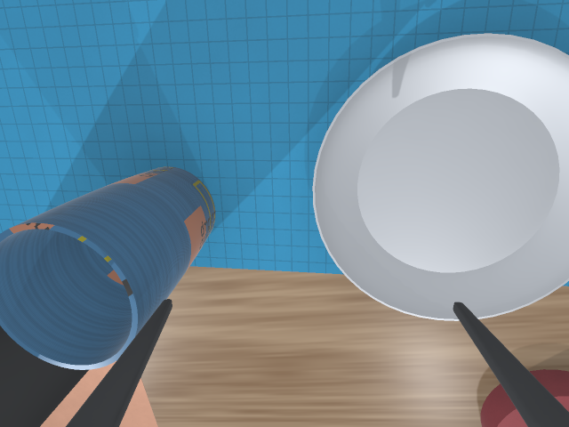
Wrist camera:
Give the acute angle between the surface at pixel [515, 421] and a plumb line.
approximately 90°
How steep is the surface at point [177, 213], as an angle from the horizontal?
approximately 88°
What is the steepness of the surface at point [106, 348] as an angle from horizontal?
approximately 90°
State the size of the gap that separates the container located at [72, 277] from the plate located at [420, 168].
approximately 53 mm
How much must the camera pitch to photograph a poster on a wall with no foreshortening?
approximately 68°
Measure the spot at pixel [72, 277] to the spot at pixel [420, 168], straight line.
approximately 164 mm
